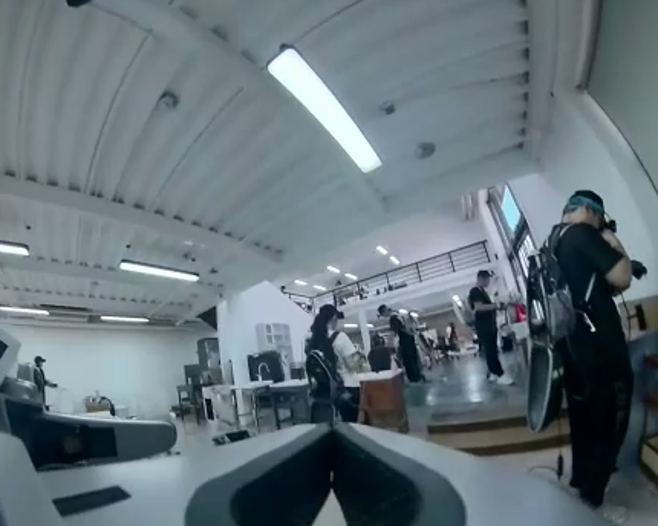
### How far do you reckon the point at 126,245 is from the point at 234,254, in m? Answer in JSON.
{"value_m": 1.564}

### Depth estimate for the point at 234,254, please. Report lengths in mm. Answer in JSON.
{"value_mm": 3462}

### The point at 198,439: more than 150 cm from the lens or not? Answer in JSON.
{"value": true}

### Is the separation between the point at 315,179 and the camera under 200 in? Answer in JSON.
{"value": true}

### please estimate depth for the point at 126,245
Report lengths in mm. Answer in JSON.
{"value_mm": 2624}

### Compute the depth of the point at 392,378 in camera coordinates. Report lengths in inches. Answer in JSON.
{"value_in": 86.6}

